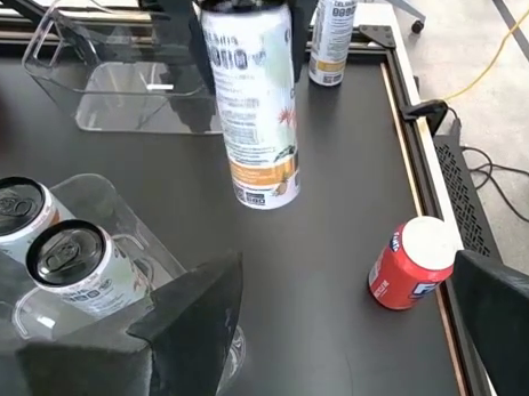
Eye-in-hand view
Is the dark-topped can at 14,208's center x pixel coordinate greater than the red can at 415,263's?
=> no
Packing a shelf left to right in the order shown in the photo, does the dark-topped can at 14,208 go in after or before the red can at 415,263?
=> before
